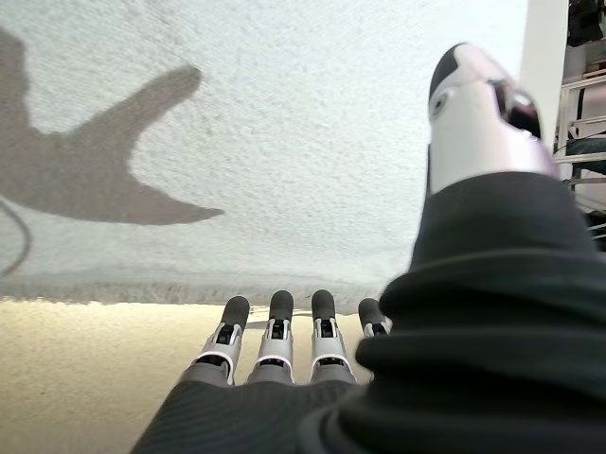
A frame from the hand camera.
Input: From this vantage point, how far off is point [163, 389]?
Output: 23.2 in
